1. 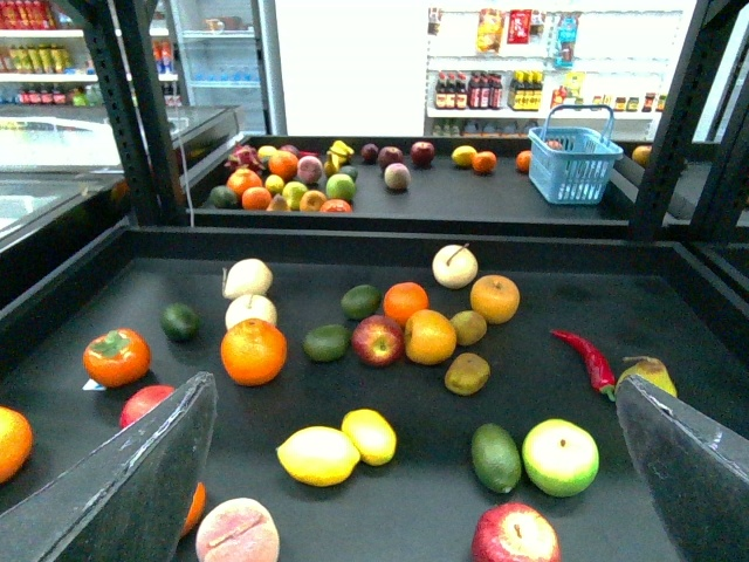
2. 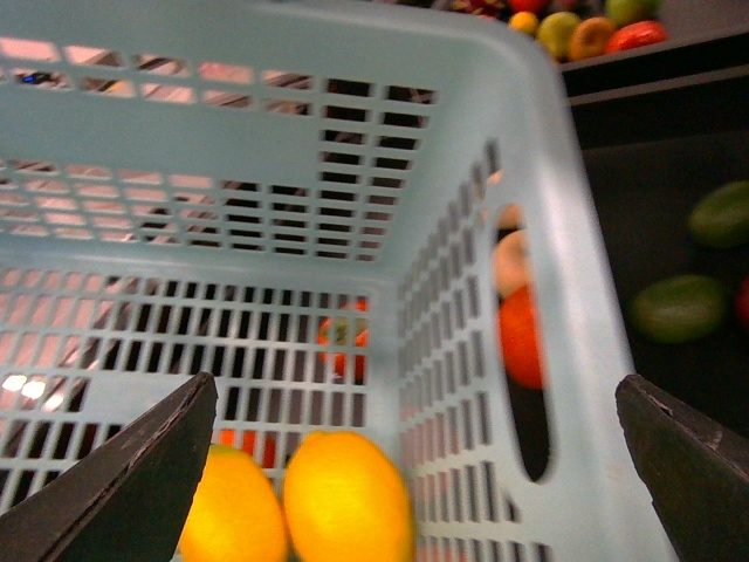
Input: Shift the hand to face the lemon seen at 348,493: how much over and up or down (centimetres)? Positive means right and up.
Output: (-2.1, -13.1)
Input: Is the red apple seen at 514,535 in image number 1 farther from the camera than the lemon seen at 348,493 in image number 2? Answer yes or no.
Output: yes
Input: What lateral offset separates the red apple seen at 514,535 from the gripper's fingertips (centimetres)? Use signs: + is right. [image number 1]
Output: 12.3
